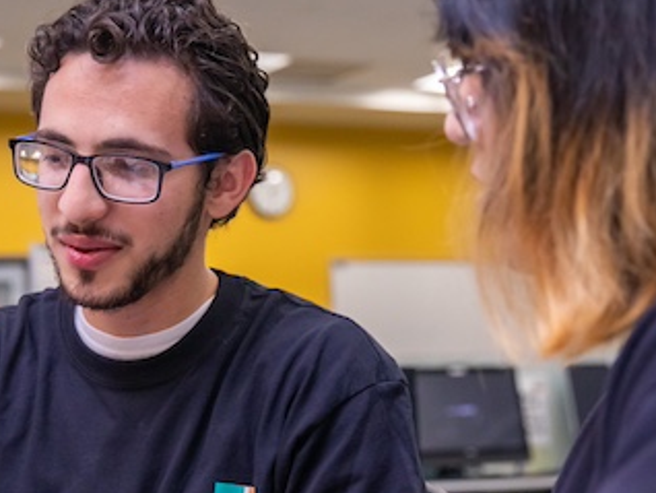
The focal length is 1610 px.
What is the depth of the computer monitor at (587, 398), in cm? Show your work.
Edge pixels: (581, 363), (581, 428)
Real span ≈ 28.4 cm
Span in pixels = 428 - 363 = 65 px
Depth = focal length · real span / span in pixels = 1610 · 28.4 / 65 = 703.4 cm
